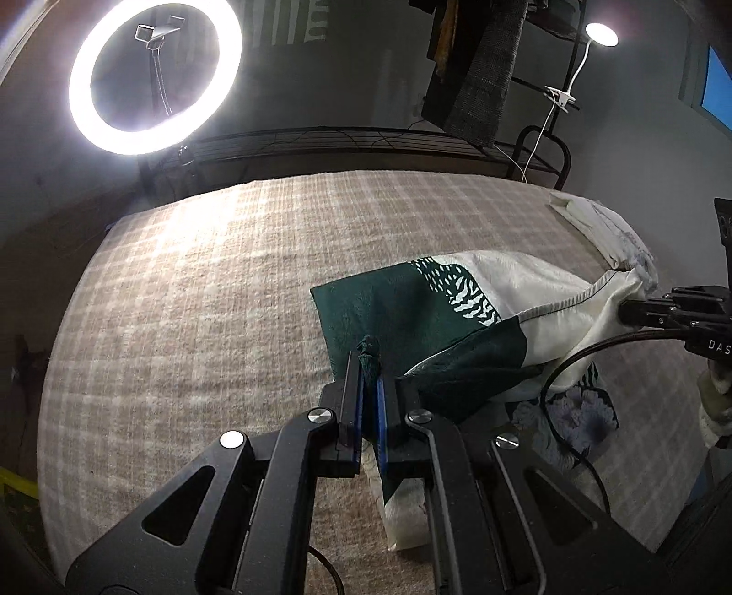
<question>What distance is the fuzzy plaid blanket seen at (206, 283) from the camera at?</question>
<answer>25.9 centimetres</answer>
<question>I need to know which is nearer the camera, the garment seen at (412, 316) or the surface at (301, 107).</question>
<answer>the garment seen at (412, 316)</answer>
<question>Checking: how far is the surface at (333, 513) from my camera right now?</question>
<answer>14.2 centimetres</answer>
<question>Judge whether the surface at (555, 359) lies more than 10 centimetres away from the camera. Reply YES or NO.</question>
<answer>YES</answer>
